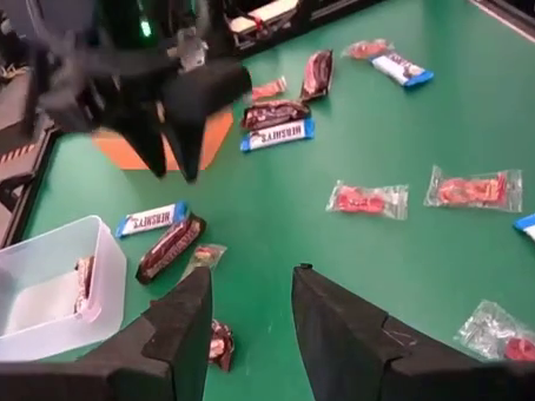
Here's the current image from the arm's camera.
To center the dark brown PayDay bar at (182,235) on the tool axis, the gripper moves 50 mm to the left and 106 mm down.
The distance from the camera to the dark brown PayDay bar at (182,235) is 415 mm.
